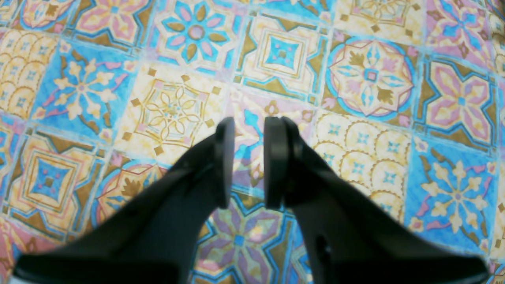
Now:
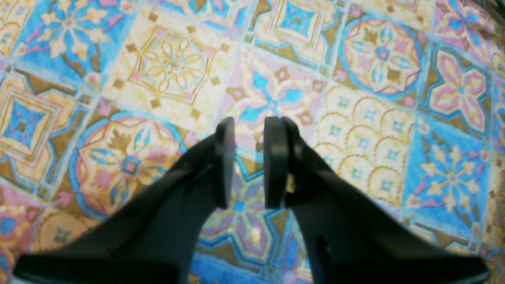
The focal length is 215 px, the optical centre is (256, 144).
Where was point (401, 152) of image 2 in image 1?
[398, 173]
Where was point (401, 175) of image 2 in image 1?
[401, 198]
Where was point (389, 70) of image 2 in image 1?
[380, 90]
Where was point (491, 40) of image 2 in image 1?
[493, 40]
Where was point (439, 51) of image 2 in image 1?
[433, 63]
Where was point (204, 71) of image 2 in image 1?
[199, 116]
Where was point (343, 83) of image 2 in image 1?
[333, 110]
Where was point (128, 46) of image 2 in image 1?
[132, 101]
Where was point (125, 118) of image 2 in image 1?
[134, 167]
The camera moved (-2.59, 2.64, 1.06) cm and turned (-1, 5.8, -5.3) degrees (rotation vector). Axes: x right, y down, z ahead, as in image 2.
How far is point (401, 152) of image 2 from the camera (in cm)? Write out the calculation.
In image 1: (398, 173)
Lens distortion: small
Corrected for the turn = (398, 173) rotated by (1, -5.8, 5.3) degrees = (365, 179)
Parallax in x = 365 - 401 = -36 px
Pixels from centre = 365 - 256 = 109 px
Depth = (focal length * move right - pixels from centre * move ahead) / parallax = (215 * (-2.59) - 109 * 1.06) / (-36) = (-556.85 - 115.54) / (-36) = -672.39 / (-36) = 18.7 cm
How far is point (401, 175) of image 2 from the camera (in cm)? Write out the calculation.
In image 1: (401, 198)
Lens distortion: small
Corrected for the turn = (401, 198) rotated by (1, -5.8, 5.3) degrees = (366, 202)
Parallax in x = 366 - 401 = -35 px
Pixels from centre = 366 - 256 = 110 px
Depth = (focal length * move right - pixels from centre * move ahead) / parallax = (215 * (-2.59) - 110 * 1.06) / (-35) = (-556.85 - 116.6) / (-35) = -673.45 / (-35) = 19.2 cm
